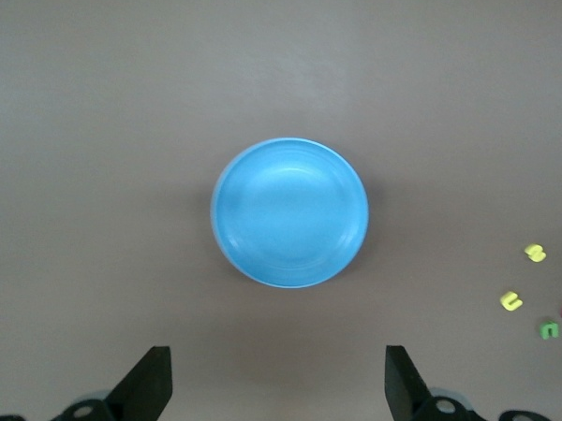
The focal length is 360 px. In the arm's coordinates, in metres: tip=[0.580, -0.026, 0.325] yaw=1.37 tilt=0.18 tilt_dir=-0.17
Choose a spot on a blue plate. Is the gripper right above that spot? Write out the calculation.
Blue plate: pixel (290, 207)
Going straight down, the gripper lands at: (293, 198)
Error right in the image: about -0.003 m
Error up in the image: about -0.012 m
Image right, in the arm's axes = (cos(yaw), sin(yaw)) = (cos(1.37), sin(1.37)) = (0.199, 0.980)
Image up, in the arm's axes = (-sin(yaw), cos(yaw)) = (-0.980, 0.199)
Move = error right * image right + error up * image up = -0.003 * (0.199, 0.980) + (-0.012) * (-0.980, 0.199) = (0.011, -0.005) m
Target = tip + move = (0.580, -0.026) + (0.011, -0.005) = (0.591, -0.031) m
Distance to move = sqrt(0.011^2 + (-0.005)^2) = 0.012 m
Lined up (within 0.02 m)? 0.012 < 0.02, so yes
